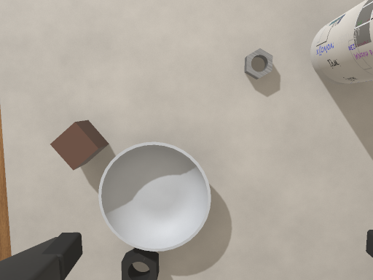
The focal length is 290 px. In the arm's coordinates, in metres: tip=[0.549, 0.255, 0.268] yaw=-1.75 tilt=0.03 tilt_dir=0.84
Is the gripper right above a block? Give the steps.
Block: at (79, 144)
Going straight down, the gripper lands at: (205, 145)
Offset right in the image ≈ -0.126 m
Offset up in the image ≈ 0.009 m
Image right, in the arm's axes = (cos(yaw), sin(yaw)) = (cos(-1.75), sin(-1.75)) = (-0.178, -0.984)
Image up, in the arm's axes = (-sin(yaw), cos(yaw)) = (0.984, -0.178)
Move = offset right × image right + offset up × image up = -0.126 × (-0.178, -0.984) + 0.009 × (0.984, -0.178) = (0.031, 0.122) m
Goal = tip + move = (0.549, 0.255) + (0.031, 0.122) = (0.580, 0.377) m
Length of the move = √(0.031² + 0.122²) = 0.126 m
Lined up (within 0.02 m)? 0.126 ≥ 0.02, so no
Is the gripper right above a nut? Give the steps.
Nut: at (265, 58)
Going straight down, the gripper lands at: (205, 145)
Offset right in the image ≈ 0.061 m
Offset up in the image ≈ 0.091 m
Image right, in the arm's axes = (cos(yaw), sin(yaw)) = (cos(-1.75), sin(-1.75)) = (-0.178, -0.984)
Image up, in the arm's axes = (-sin(yaw), cos(yaw)) = (0.984, -0.178)
Move = offset right × image right + offset up × image up = 0.061 × (-0.178, -0.984) + 0.091 × (0.984, -0.178) = (0.079, -0.076) m
Goal = tip + move = (0.549, 0.255) + (0.079, -0.076) = (0.628, 0.179) m
Length of the move = √(0.079² + (-0.076)²) = 0.110 m
Lined up (within 0.02 m)? 0.110 ≥ 0.02, so no
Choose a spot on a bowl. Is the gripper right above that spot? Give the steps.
Bowl: at (154, 196)
Going straight down, the gripper lands at: (205, 145)
Offset right in the image ≈ -0.057 m
Offset up in the image ≈ -0.055 m
Image right, in the arm's axes = (cos(yaw), sin(yaw)) = (cos(-1.75), sin(-1.75)) = (-0.178, -0.984)
Image up, in the arm's axes = (-sin(yaw), cos(yaw)) = (0.984, -0.178)
Move = offset right × image right + offset up × image up = -0.057 × (-0.178, -0.984) + (-0.055) × (0.984, -0.178) = (-0.044, 0.066) m
Goal = tip + move = (0.549, 0.255) + (-0.044, 0.066) = (0.505, 0.321) m
Length of the move = √((-0.044)² + 0.066²) = 0.079 m
Lined up (within 0.02 m)? 0.079 ≥ 0.02, so no
